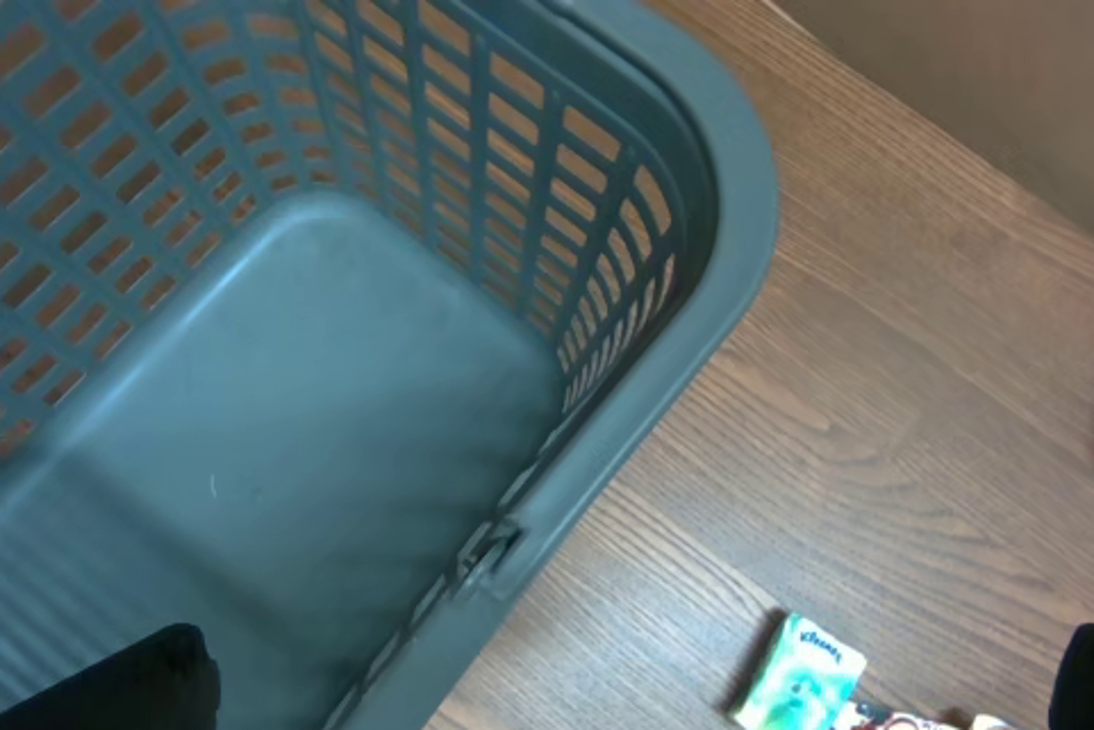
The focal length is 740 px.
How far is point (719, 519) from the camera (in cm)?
48.7
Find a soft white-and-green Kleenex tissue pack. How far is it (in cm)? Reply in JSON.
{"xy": [804, 685], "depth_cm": 44.5}
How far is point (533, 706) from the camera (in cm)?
44.9
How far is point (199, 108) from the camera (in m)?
0.362
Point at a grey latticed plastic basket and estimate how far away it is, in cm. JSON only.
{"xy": [312, 258], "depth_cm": 46.5}
